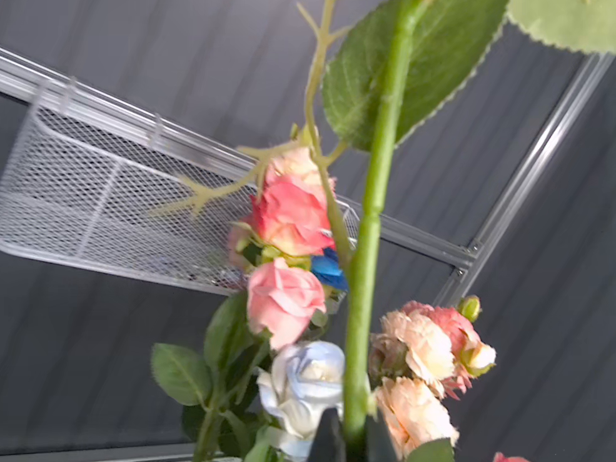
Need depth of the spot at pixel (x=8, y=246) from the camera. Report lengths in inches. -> 14.5 in.
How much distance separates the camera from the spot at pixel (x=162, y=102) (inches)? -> 19.0 in.
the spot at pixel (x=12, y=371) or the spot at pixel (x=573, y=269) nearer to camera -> The spot at pixel (x=12, y=371).
